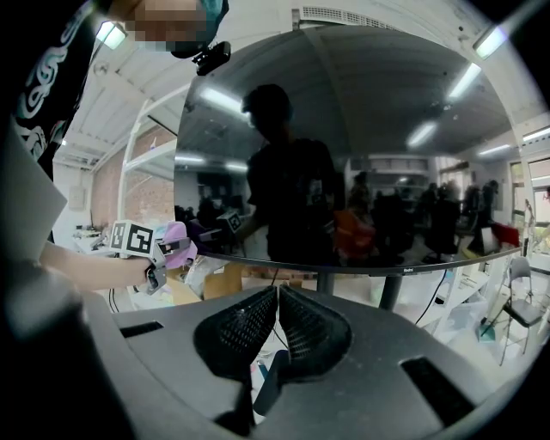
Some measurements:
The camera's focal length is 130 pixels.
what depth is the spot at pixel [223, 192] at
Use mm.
275 mm
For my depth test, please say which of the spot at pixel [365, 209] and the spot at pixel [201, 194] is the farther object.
the spot at pixel [201, 194]
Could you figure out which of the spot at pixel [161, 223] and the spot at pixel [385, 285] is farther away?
the spot at pixel [161, 223]
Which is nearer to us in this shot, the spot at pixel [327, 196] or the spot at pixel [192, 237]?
the spot at pixel [327, 196]
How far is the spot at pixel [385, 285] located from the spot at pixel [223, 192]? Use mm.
500 mm
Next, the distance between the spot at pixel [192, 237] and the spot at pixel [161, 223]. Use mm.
346 mm
